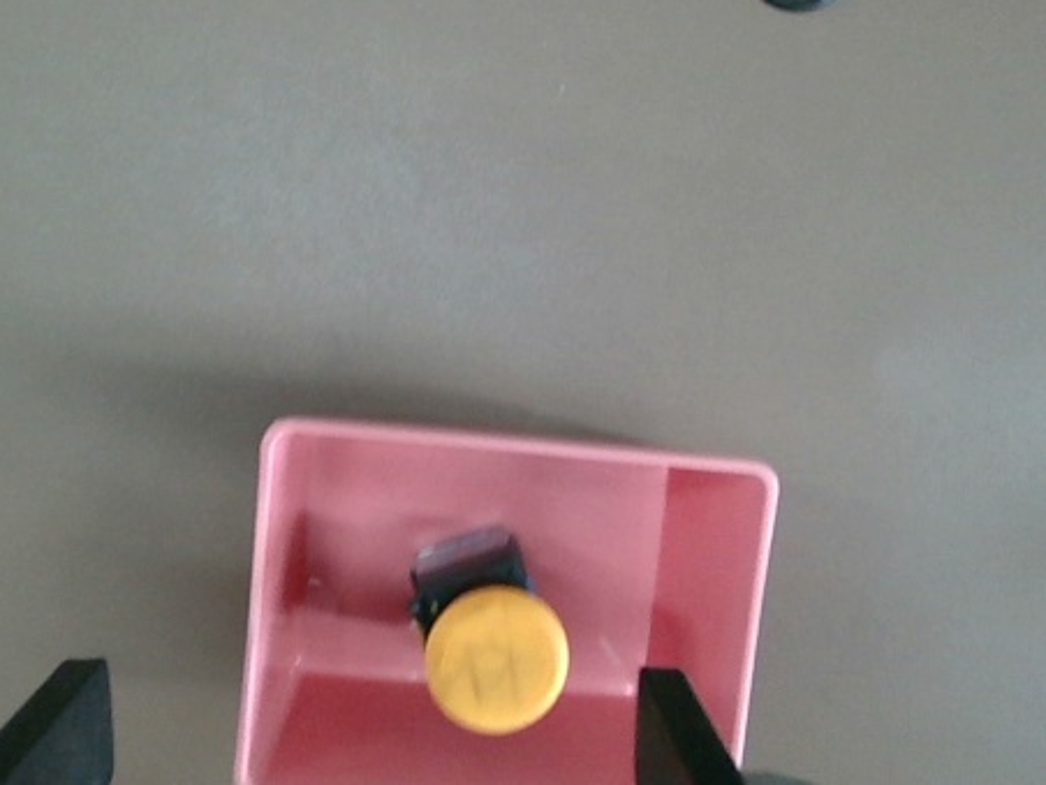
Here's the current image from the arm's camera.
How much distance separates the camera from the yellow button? 23.7 cm.
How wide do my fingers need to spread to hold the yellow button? 3.8 cm, roughly.
